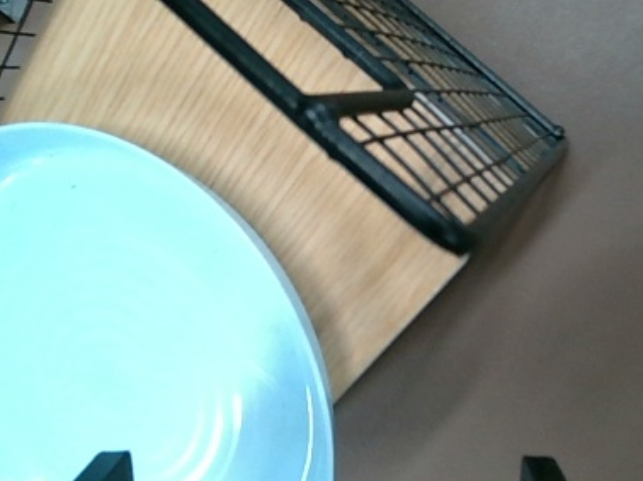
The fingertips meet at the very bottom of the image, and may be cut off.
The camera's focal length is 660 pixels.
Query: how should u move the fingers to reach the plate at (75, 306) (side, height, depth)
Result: left: 0.095 meters / up: 0.026 meters / forward: 0.072 meters
